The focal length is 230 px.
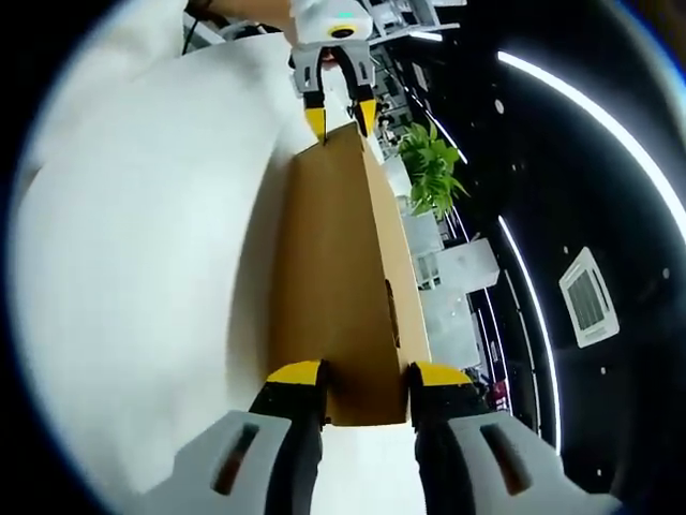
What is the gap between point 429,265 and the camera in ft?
12.282

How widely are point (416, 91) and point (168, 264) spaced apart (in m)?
6.386

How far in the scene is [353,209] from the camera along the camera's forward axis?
0.172m

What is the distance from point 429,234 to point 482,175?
10.453ft

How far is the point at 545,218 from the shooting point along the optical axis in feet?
7.763

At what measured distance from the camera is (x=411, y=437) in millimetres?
372

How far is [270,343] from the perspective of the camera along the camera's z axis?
0.487 ft

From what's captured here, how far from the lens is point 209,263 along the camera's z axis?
12.1cm

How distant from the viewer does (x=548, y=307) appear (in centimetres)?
267.3

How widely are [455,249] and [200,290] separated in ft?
17.519

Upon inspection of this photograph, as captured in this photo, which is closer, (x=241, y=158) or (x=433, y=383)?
(x=433, y=383)

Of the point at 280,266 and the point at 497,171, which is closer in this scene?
the point at 280,266

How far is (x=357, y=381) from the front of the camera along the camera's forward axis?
0.360 ft

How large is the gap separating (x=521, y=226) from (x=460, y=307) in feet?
10.269

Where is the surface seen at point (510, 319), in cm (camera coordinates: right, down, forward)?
(381.5, 144.6, 468.7)

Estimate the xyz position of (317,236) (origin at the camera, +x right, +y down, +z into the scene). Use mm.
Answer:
(-33, -20, 175)

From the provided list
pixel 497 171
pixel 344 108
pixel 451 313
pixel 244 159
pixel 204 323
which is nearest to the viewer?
pixel 204 323

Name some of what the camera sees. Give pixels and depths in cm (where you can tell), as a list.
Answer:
- white table (139,268)
- green plant (432,166): 71.2 cm
- vent (587,299)
- shoe box (332,268): 15.4 cm
